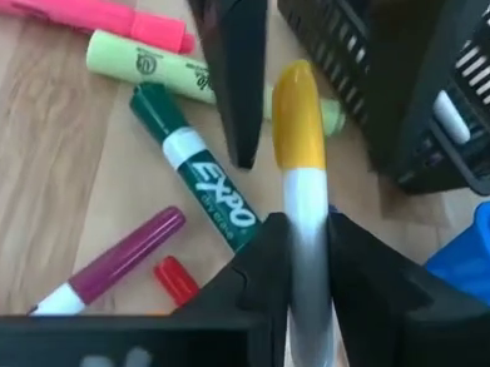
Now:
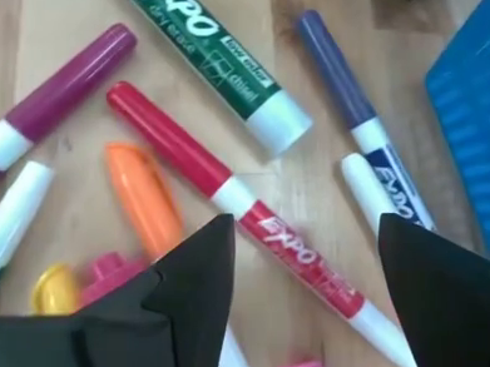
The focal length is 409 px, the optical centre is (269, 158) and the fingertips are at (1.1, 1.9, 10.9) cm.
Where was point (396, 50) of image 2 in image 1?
[397, 237]
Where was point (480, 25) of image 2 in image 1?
[467, 247]
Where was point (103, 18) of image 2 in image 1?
[160, 194]
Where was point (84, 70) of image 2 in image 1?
[138, 246]
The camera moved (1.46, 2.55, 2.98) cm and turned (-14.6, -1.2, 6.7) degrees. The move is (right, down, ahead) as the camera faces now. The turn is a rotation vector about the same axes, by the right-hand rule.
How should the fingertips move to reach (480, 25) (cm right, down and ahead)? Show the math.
Match in image 1: (467, 247)
Lens distortion: small
With the camera's turn undone = (467, 247) rotated by (14.6, 1.2, -6.7) degrees = (478, 118)
Parallax in y = 118 - 25 = 93 px
Pixels from centre = 118 - 158 = -40 px
Depth = (focal length * move down - pixels from centre * move ahead) / parallax = (409 * 2.55 - (-40) * 2.98) / 93 = (1042.95 - (-119.2)) / 93 = 1162.15 / 93 = 12.5 cm
Right of the camera = (x - centre x) * depth / focal length = (480 - 269) * 12.5 / 409 = 6.4 cm
Down from the camera = (y - centre y) * depth / focal length = (25 - 158) * 12.5 / 409 = -4.1 cm
From the fingertips = (right, down, depth) - fingertips = (6.4, -4.1, 12.5) - (1.1, 1.9, 10.9) = (5.3, -6.0, 1.6) cm
Between the fingers? no
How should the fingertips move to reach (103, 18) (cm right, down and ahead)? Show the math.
Match in image 1: (160, 194)
Lens distortion: small
With the camera's turn undone = (160, 194) rotated by (14.6, 1.2, -6.7) degrees = (167, 101)
Parallax in y = 101 - 18 = 83 px
Pixels from centre = 101 - 158 = -57 px
Depth = (focal length * move down - pixels from centre * move ahead) / parallax = (409 * 2.55 - (-57) * 2.98) / 83 = (1042.95 - (-169.86)) / 83 = 1212.81 / 83 = 14.6 cm
Right of the camera = (x - centre x) * depth / focal length = (103 - 269) * 14.6 / 409 = -5.9 cm
Down from the camera = (y - centre y) * depth / focal length = (18 - 158) * 14.6 / 409 = -5.0 cm
From the fingertips = (right, down, depth) - fingertips = (-5.9, -5.0, 14.6) - (1.1, 1.9, 10.9) = (-7.0, -6.9, 3.7) cm
Between the fingers? no
